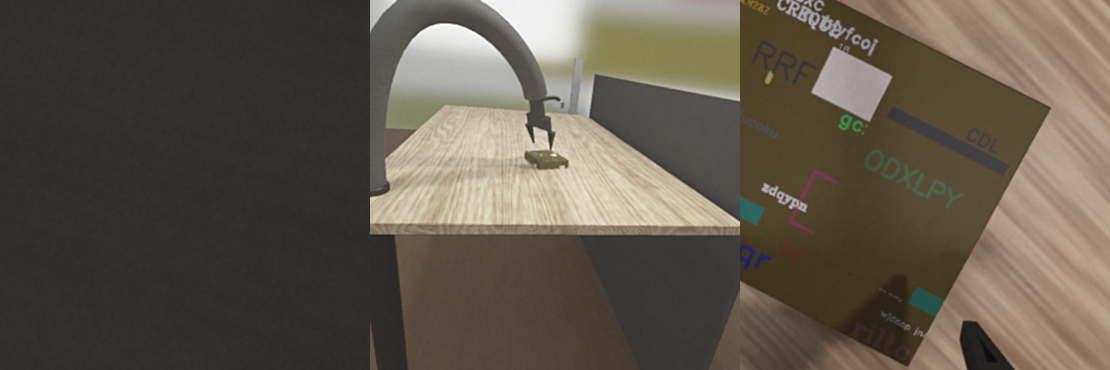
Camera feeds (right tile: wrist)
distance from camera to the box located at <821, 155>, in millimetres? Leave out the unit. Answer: 173
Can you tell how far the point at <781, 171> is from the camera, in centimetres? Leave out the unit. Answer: 17.1
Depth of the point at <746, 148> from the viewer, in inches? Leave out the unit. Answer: 6.6
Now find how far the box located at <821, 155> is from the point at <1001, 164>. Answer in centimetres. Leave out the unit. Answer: 7.0
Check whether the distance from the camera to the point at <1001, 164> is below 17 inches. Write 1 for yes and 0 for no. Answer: 1
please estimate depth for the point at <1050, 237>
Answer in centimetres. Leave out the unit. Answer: 22.0
